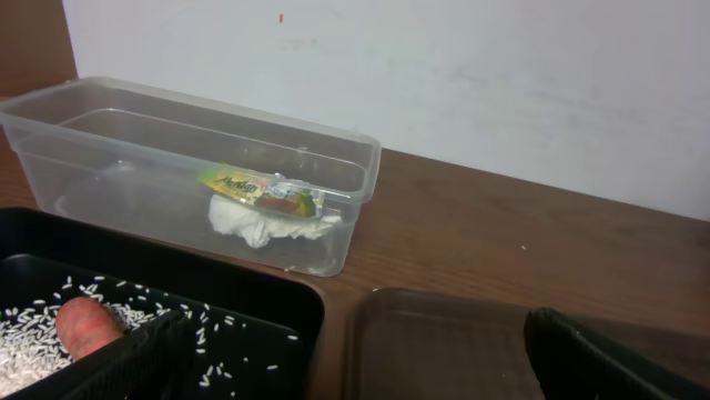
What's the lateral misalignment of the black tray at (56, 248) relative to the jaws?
Left: 0.238 meters.

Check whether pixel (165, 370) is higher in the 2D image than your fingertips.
No.

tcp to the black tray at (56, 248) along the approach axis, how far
0.164 meters.

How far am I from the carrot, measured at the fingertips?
0.208 meters.

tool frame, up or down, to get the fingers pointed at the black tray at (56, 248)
Down.

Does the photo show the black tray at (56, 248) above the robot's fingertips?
Yes.

